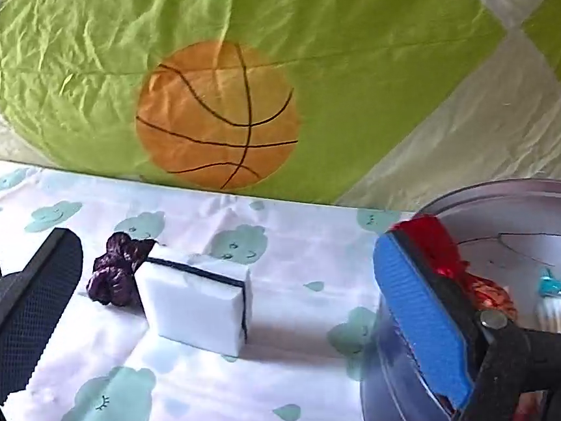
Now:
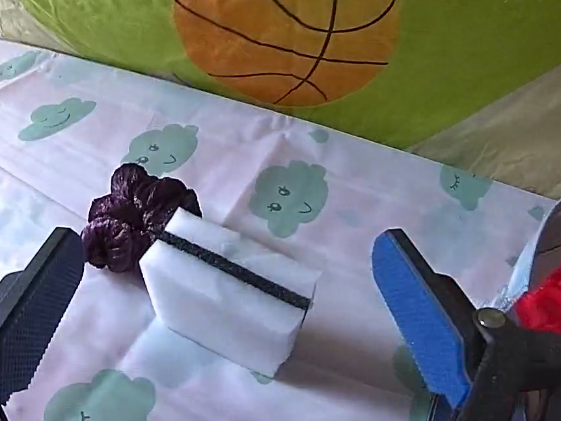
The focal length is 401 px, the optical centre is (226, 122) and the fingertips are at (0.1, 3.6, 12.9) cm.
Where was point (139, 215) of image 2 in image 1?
[129, 265]
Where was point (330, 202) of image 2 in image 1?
[270, 248]
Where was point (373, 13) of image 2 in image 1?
[278, 106]
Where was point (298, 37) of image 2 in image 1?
[228, 133]
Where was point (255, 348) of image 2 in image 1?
[223, 338]
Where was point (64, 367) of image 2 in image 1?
[85, 368]
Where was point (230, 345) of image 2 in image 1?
[204, 339]
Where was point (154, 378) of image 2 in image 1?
[153, 367]
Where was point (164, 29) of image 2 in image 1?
[131, 141]
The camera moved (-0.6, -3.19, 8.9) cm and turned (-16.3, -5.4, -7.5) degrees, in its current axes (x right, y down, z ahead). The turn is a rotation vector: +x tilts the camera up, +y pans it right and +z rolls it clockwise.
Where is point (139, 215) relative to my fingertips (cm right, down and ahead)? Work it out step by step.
Same point in image 1: (129, 265)
Lens distortion: too large to triangulate
Estimated depth ≈ 18.9 cm
Right of the camera ≈ -4.3 cm
Down from the camera ≈ 4.5 cm
Offset = (right, down, depth) - fingertips = (-4.3, 4.5, 18.9) - (0.1, 3.6, 12.9) = (-4.4, 0.9, 6.0) cm
If I closed now, would that point be between the fingertips? no
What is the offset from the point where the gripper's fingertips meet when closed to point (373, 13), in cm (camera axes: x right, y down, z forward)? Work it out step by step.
Same point in image 1: (278, 106)
Lens distortion: too large to triangulate
Estimated depth ≈ 21.7 cm
Right of the camera ≈ 8.6 cm
Down from the camera ≈ -6.3 cm
Offset = (right, down, depth) - fingertips = (8.6, -6.3, 21.7) - (0.1, 3.6, 12.9) = (8.5, -9.9, 8.8) cm
If I closed now, would that point be between the fingertips? no
